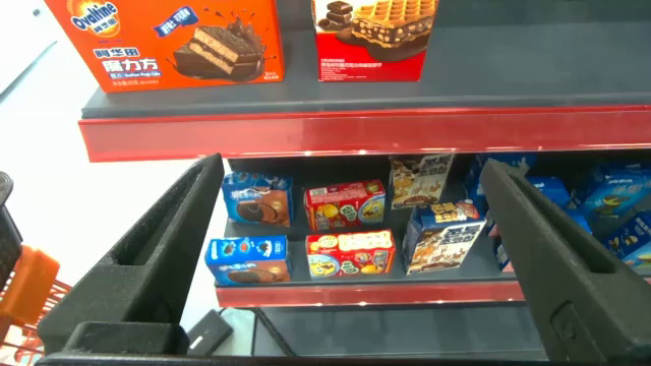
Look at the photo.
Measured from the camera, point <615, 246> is 61 centimeters away.
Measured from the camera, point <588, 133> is 31 centimeters away.
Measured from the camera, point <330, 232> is 67 centimeters away.
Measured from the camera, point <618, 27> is 39 centimeters away.
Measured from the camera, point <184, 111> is 30 centimeters away.
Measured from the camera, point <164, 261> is 8 centimeters away.
